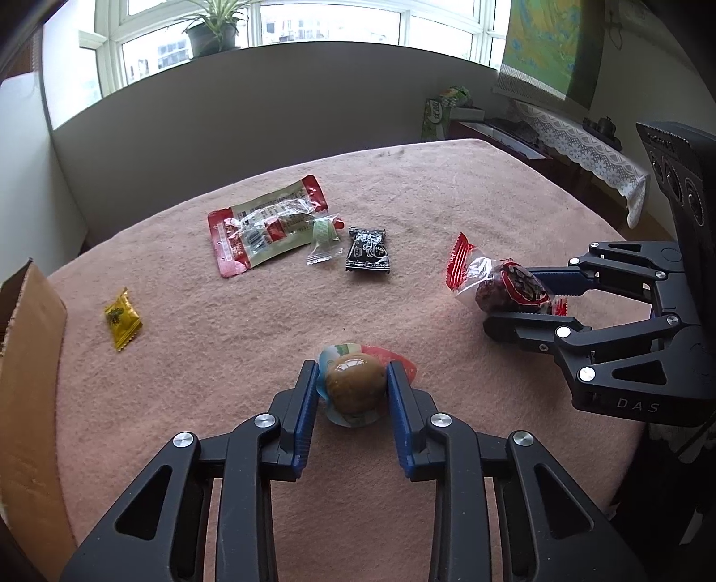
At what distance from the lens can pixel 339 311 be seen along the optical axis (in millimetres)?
161

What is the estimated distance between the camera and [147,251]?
0.644 feet

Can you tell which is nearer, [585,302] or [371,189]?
[585,302]

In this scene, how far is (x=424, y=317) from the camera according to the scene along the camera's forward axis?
0.514 ft

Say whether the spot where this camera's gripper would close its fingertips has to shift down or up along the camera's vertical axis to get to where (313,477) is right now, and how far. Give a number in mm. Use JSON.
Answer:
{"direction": "down", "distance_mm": 42}

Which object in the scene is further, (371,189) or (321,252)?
(371,189)

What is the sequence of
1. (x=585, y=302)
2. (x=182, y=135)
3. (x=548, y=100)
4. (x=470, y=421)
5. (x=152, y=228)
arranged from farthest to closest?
(x=548, y=100) > (x=182, y=135) > (x=152, y=228) > (x=585, y=302) > (x=470, y=421)

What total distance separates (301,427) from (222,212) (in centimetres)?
20.2

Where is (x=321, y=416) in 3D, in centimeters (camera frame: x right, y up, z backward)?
(-1.4, -5.5, -11.8)

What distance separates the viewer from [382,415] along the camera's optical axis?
0.114 m

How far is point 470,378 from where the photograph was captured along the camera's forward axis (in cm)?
13.0

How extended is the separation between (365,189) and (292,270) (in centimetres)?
12.4

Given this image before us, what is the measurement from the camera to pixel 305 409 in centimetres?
8.4

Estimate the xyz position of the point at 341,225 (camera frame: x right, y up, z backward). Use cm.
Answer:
(-0.8, 5.5, -20.4)

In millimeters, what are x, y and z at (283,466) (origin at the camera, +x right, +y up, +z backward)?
(-19, -45, -63)

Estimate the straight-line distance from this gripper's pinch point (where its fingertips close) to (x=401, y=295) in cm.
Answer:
6.1

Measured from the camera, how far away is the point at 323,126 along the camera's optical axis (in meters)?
0.674

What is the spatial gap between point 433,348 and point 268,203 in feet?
0.588

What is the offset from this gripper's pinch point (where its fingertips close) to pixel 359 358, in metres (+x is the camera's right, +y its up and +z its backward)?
(0.003, 0.010, 0.018)

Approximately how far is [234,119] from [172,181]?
225mm

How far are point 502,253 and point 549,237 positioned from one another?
0.080 m

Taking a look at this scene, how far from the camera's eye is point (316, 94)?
590 millimetres

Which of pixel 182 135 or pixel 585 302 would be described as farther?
pixel 182 135

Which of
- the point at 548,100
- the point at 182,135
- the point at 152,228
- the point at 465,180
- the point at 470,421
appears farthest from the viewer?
the point at 548,100

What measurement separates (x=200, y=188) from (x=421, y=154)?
0.586 metres

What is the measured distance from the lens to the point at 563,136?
0.734m

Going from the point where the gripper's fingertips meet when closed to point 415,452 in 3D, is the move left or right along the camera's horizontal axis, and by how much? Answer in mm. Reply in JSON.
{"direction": "right", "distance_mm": 18}
